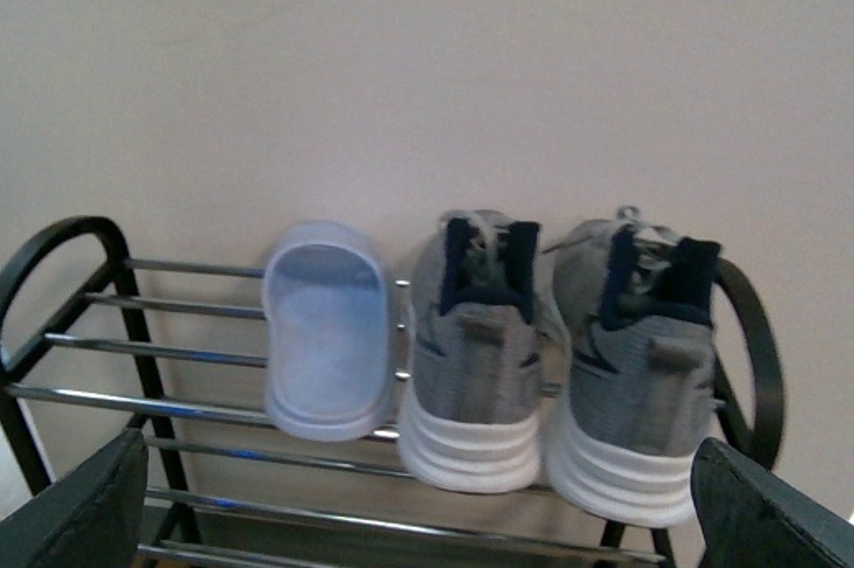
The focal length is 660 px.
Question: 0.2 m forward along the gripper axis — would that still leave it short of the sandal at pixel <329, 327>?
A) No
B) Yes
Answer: B

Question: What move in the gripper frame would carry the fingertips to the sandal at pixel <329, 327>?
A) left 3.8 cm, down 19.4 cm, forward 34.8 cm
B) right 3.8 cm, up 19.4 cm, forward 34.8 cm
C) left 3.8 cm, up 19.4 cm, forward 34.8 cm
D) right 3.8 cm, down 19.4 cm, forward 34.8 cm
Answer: A

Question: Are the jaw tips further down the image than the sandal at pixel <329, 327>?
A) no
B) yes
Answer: B

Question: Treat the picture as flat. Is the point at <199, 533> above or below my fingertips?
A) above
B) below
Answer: B

